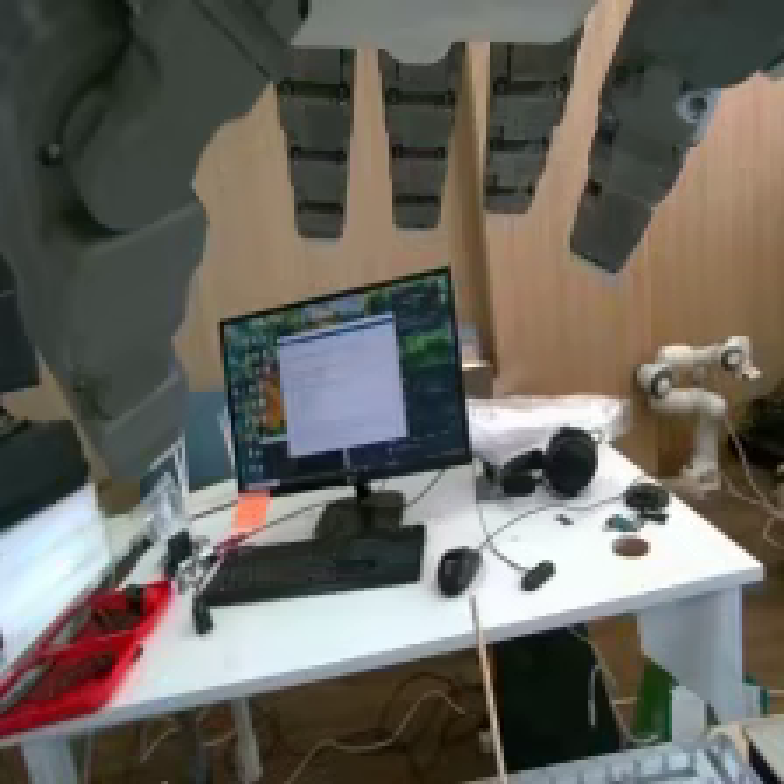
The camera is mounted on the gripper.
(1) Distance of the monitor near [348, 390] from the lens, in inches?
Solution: 42.3 in
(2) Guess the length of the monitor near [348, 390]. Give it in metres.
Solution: 0.533 m
